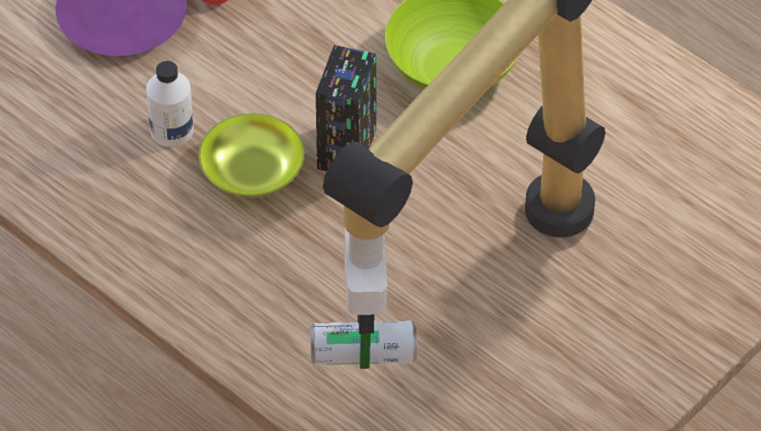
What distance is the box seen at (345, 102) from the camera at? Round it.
about 395 cm
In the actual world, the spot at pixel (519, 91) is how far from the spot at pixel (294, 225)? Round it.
about 40 cm
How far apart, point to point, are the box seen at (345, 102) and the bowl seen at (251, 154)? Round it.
about 21 cm
